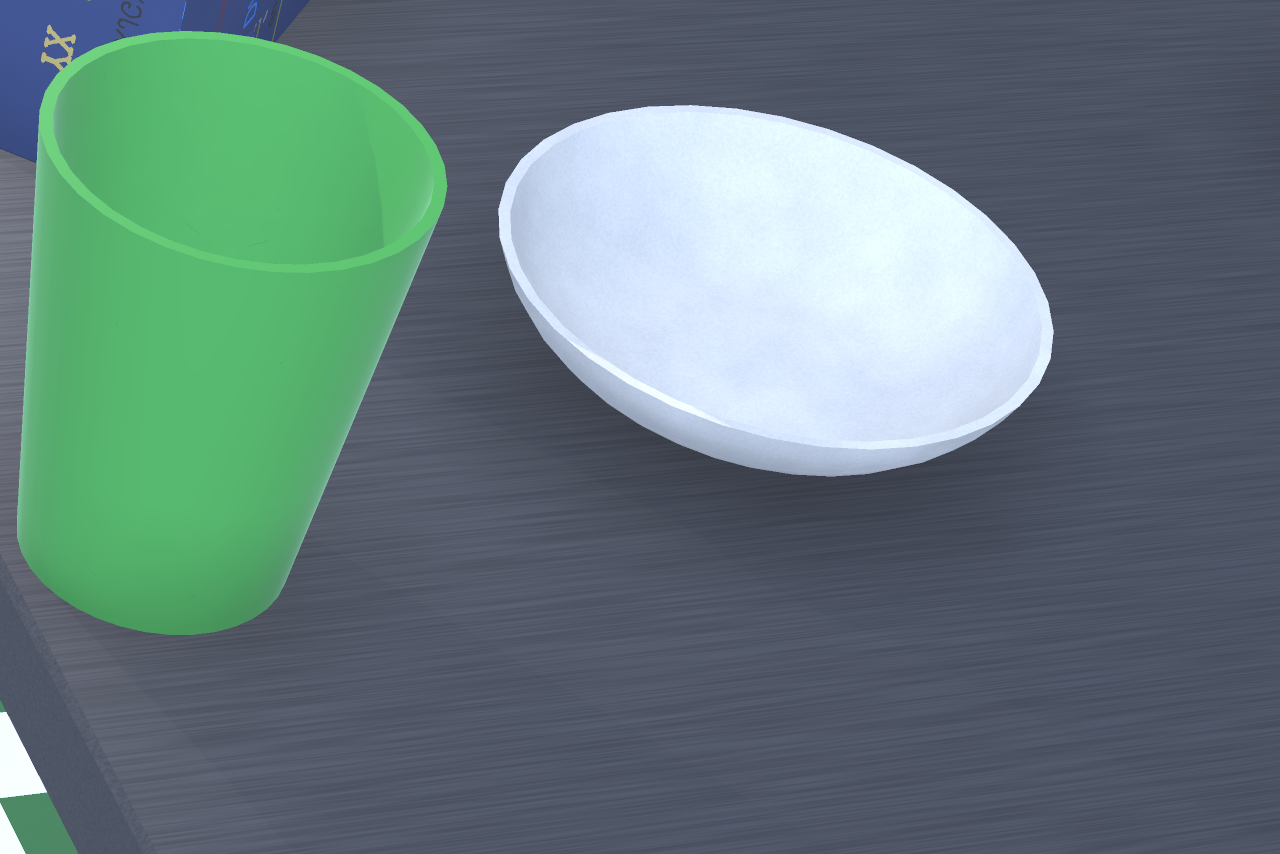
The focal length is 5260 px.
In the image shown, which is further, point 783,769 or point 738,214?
point 738,214

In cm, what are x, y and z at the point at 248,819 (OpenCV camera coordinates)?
(-8.6, 8.6, 115.8)

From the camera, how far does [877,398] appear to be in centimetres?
133.7

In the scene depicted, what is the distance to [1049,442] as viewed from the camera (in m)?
1.346

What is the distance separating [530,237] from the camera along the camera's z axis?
1.326 m

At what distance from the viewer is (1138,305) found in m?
1.407

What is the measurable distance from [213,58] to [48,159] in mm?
67

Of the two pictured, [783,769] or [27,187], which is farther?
[27,187]

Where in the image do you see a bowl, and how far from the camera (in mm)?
[772,289], 1365 mm

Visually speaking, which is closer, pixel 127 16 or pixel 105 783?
pixel 105 783

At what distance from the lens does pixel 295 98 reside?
47.25 inches

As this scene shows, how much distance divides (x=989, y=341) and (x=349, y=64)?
19.6 centimetres

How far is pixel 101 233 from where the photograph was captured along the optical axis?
1.132 m

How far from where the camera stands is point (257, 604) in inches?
47.65

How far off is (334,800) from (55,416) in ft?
0.348

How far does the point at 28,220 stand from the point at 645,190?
0.530 feet

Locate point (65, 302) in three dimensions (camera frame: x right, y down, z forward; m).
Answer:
(-0.126, -0.027, 1.153)

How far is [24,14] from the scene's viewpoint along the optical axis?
1.316 m
